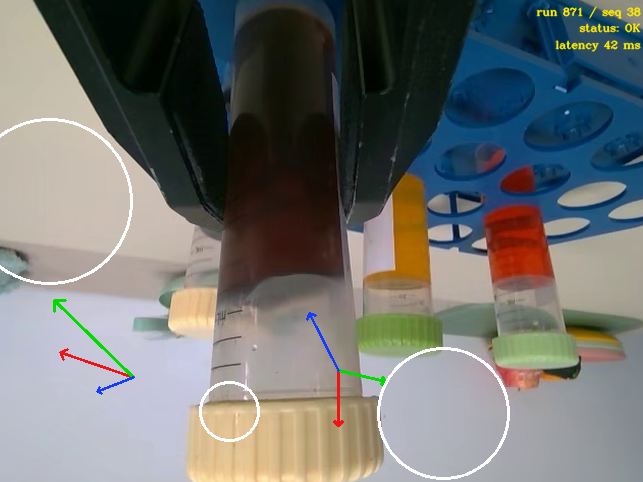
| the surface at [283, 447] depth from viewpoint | 6.2 cm. |
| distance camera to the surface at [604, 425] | 78.1 cm. |
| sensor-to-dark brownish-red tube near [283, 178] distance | 7.8 cm. |
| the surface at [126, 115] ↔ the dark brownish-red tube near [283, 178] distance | 2.9 cm. |
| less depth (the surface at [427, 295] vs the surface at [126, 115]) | The surface at [126, 115]. |
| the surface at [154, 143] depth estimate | 6.4 cm. |
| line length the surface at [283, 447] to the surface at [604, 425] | 97.2 cm. |
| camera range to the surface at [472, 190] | 18.8 cm. |
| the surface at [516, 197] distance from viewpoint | 19.3 cm. |
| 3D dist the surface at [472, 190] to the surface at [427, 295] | 5.8 cm. |
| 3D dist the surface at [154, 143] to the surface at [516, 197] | 17.6 cm. |
